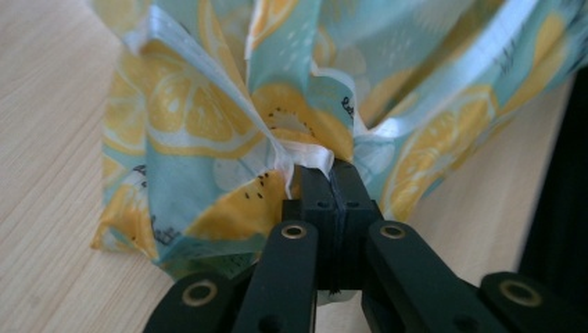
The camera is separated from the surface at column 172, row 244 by 9.6 cm.
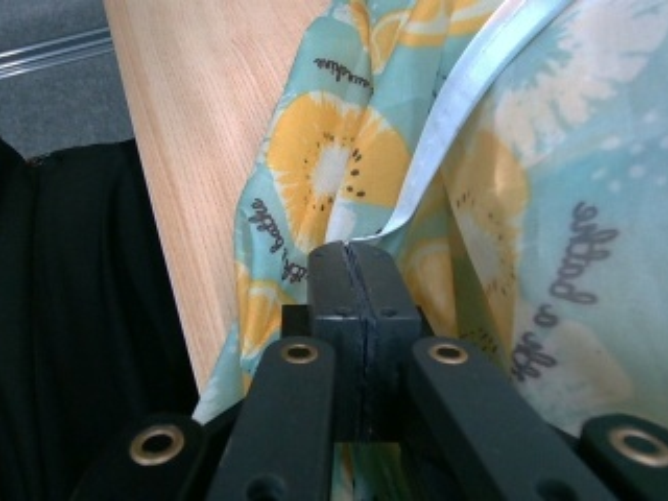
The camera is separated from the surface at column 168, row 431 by 5.6 cm.
